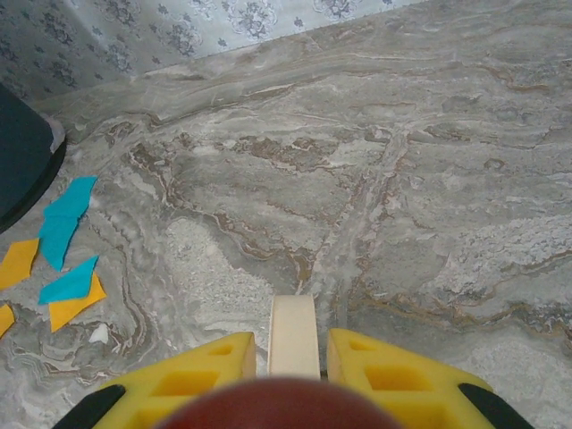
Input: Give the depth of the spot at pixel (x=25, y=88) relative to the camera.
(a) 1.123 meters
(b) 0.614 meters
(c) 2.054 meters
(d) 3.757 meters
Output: b
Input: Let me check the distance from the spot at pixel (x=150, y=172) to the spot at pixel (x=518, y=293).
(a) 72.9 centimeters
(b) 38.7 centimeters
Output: b
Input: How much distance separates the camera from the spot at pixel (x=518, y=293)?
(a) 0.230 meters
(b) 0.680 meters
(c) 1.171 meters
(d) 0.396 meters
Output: a
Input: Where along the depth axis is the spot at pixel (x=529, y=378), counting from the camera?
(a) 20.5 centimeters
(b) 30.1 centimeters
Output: a
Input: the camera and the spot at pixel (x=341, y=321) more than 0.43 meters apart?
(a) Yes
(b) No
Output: b
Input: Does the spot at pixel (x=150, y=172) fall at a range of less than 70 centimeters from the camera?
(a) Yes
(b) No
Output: a
